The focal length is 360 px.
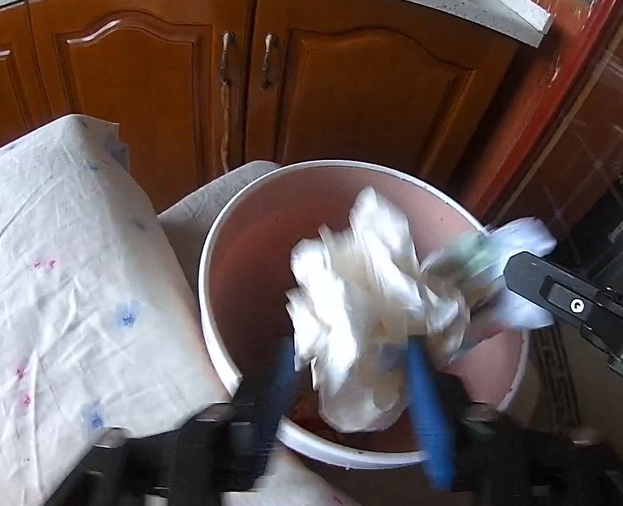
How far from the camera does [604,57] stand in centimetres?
35.5

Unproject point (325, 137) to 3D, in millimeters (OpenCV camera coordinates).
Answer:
(25, -229, 693)

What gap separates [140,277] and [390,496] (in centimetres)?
32.7

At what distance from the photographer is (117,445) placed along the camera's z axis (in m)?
0.07

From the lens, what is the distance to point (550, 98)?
474 mm

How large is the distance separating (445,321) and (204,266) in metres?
0.12

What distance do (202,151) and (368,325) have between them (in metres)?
0.69

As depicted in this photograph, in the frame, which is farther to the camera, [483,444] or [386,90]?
[386,90]

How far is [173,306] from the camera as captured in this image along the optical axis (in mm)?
201

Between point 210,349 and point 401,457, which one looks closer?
point 401,457

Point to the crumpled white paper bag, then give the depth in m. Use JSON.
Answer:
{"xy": [365, 291], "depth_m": 0.125}

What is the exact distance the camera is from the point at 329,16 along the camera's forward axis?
482 mm

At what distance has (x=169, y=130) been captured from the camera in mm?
667

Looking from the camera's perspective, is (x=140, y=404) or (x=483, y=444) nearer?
(x=483, y=444)

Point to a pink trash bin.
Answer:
(224, 280)

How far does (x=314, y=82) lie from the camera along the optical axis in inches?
23.31

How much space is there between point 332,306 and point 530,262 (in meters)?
0.08

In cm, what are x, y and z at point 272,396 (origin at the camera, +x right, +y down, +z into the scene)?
(-1.1, 3.7, 8.9)

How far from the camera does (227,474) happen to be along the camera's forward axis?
6.9 cm

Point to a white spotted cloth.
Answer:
(25, 309)
